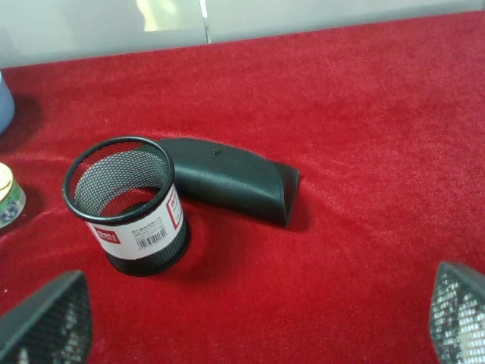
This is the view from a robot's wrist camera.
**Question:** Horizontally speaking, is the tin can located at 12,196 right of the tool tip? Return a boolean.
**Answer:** False

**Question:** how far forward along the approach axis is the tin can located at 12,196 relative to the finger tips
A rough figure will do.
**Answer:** 0.33 m.

